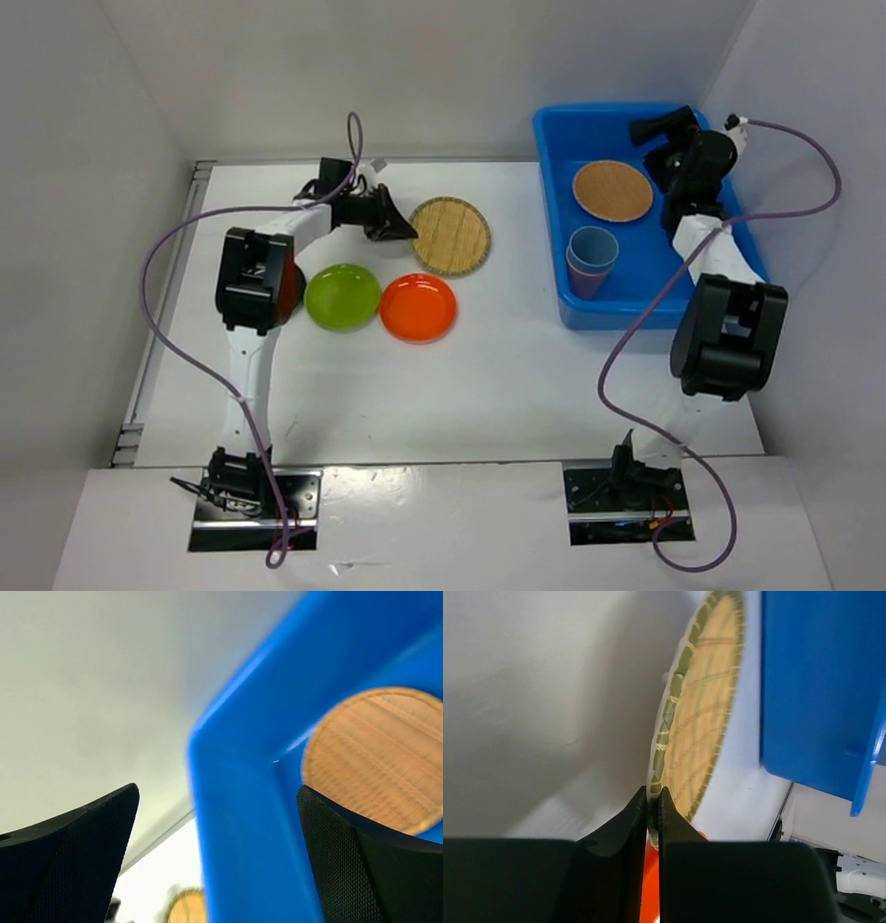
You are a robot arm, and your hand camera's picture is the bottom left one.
The separation between the fingertips and the tan plate located at (377, 757) measures 23.9 centimetres.
